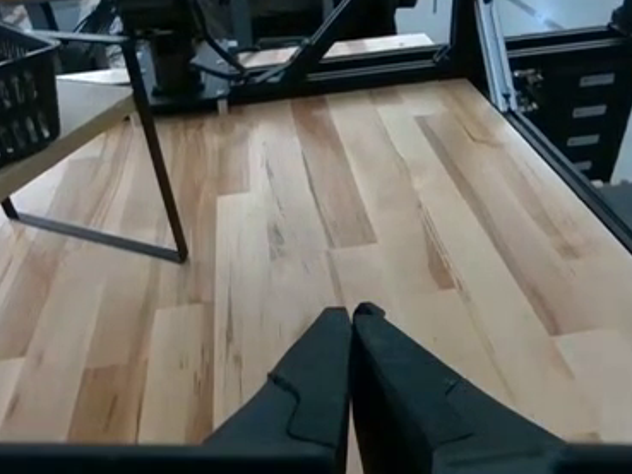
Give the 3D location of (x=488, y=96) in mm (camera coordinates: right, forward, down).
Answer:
(204, 657, -166)

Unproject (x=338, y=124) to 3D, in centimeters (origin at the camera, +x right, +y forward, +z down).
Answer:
(2.5, 62.8, -12.8)

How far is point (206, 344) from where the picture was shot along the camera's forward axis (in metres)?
0.379

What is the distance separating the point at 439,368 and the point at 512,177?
1.555 ft

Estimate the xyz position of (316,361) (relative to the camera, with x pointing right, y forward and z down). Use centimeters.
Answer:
(0.0, 7.9, 1.8)

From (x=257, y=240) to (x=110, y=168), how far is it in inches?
8.60

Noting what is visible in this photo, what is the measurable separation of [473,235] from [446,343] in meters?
0.120

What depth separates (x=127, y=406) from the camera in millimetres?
343

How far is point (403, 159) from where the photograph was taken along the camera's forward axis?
21.86 inches

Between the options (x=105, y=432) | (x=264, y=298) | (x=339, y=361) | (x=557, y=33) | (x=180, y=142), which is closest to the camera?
(x=339, y=361)

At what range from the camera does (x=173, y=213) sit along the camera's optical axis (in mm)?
427

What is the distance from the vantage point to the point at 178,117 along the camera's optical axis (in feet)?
2.201

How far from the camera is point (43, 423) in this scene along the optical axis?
0.336 m

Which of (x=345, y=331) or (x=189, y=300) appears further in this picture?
(x=189, y=300)

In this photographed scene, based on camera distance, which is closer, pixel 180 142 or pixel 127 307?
pixel 127 307

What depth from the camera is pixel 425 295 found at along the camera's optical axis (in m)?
0.402

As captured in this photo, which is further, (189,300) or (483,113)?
(483,113)

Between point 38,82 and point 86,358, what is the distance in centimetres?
18.5

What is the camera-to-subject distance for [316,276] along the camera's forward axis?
428mm

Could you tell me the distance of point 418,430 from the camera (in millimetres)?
63

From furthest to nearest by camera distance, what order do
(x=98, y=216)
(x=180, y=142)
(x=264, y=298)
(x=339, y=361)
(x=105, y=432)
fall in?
(x=180, y=142)
(x=98, y=216)
(x=264, y=298)
(x=105, y=432)
(x=339, y=361)

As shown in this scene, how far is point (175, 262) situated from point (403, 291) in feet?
0.606

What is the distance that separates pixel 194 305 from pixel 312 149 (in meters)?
0.241
